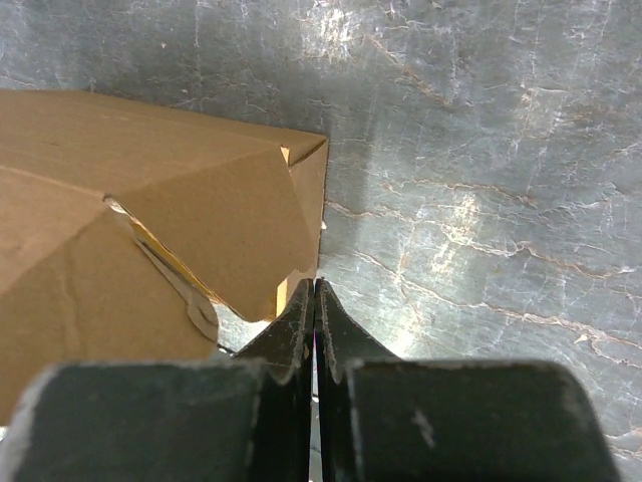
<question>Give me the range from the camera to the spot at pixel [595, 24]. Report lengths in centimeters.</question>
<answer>15.0 cm.</answer>
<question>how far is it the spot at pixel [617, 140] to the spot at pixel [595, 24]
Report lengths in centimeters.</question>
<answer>4.7 cm.</answer>
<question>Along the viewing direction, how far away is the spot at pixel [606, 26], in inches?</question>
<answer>5.9 in.</answer>
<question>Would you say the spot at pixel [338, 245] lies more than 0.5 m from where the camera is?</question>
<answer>No.</answer>
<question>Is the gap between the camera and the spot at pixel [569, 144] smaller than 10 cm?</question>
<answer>No.</answer>
